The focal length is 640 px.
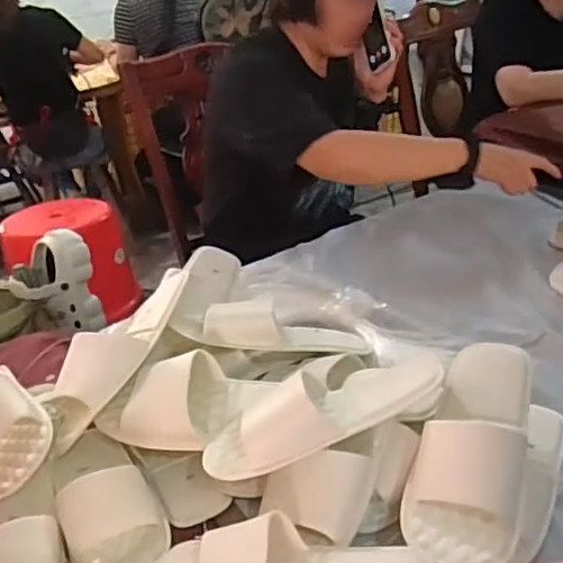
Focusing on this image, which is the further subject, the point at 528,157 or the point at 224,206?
the point at 224,206

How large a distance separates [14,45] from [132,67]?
0.847m

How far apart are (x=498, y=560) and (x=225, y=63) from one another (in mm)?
1009

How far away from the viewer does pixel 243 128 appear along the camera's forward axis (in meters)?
1.244

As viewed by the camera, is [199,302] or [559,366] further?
[199,302]

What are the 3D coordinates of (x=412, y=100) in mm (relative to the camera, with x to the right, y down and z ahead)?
(344, -472, 1689)

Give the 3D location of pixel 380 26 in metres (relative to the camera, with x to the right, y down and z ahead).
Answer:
(0.183, -0.470, 1.203)

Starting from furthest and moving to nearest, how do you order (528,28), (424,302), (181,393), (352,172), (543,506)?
(528,28), (352,172), (424,302), (181,393), (543,506)

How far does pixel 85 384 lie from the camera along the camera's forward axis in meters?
0.758

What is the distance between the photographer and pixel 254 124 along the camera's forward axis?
1233 millimetres

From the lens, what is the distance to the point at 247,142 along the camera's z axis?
1236mm

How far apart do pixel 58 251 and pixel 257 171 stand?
399 millimetres

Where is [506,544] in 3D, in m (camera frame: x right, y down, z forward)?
(0.188, 0.220, 0.525)

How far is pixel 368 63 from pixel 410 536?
94.6cm

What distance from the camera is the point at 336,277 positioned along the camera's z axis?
1038 millimetres

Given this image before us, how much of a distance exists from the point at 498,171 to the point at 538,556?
0.630 m

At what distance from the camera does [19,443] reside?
711 mm

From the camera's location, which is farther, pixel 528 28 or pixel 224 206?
pixel 528 28

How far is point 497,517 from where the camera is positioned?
0.537 metres

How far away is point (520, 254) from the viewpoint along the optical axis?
0.998 metres

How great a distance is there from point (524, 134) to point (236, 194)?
570 mm

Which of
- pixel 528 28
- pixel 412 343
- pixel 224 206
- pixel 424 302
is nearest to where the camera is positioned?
pixel 412 343

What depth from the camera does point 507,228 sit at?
42.08 inches
